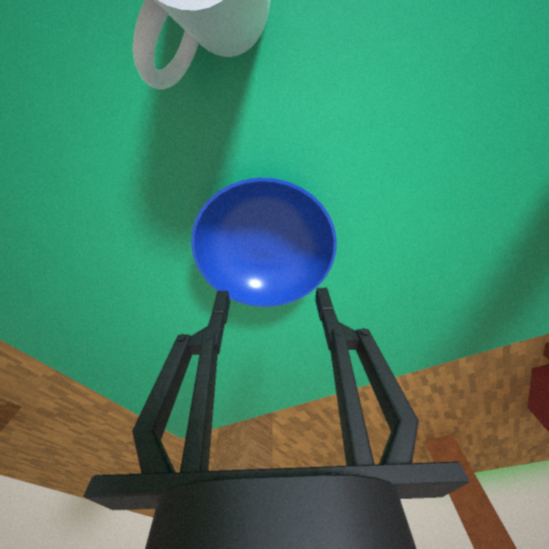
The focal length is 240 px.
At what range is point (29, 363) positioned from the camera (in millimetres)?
1609

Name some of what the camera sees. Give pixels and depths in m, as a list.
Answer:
- bowl (264, 241): 0.277 m

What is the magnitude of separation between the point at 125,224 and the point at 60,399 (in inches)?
96.26

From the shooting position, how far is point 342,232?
0.276m

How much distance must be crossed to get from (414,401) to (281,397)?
79.67 inches

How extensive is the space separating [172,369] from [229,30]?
7.40 inches

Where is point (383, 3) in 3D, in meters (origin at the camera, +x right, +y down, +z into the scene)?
(0.080, -0.198, 0.173)

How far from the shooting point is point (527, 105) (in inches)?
8.23

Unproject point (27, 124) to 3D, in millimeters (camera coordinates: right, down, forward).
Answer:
(-220, -135, 213)

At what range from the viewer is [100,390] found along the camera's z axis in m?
0.457

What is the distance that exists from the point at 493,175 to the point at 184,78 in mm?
307

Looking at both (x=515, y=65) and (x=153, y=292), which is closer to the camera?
(x=515, y=65)

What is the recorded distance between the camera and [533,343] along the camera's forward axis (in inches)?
61.24

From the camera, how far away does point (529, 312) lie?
35.2cm

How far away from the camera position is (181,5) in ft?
0.330

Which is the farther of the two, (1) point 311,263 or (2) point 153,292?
(2) point 153,292

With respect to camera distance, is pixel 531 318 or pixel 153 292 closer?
pixel 153 292

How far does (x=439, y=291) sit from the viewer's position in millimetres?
328
